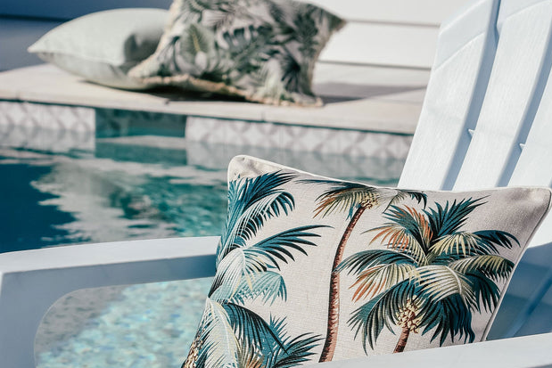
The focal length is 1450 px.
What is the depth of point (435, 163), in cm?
200.2
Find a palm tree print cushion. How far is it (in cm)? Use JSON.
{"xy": [340, 310], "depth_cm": 173.3}
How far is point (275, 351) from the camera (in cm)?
173.7
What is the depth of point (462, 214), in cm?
176.4
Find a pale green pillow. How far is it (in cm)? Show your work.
Pixel: (104, 44)
Endpoints: (29, 52), (160, 36)
Span in pixels = sqrt((160 - 29)^2 + (52 - 36)^2) = 132 px
Actual span: about 37.0 cm
Depth = focal length * actual span / span in pixels = 1450 * 37.0 / 132 = 406.4 cm
